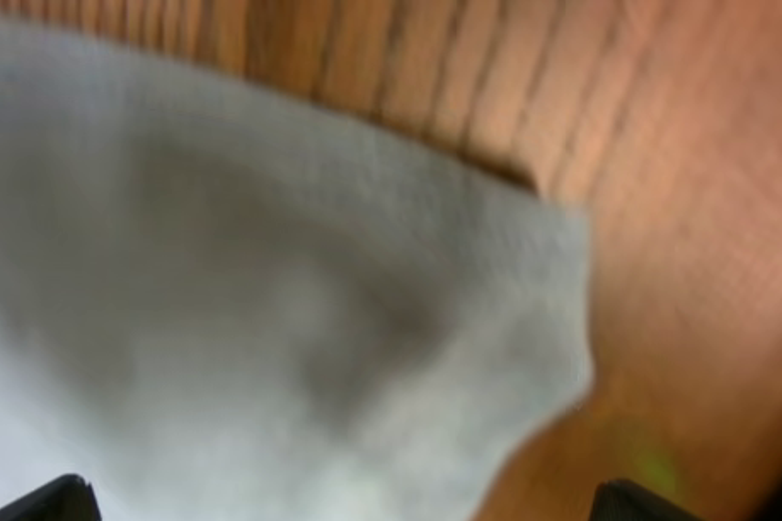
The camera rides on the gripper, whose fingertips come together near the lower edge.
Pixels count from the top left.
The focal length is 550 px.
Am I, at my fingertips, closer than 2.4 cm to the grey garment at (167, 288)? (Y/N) N.
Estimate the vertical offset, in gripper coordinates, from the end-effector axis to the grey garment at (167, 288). 2.6 cm up.
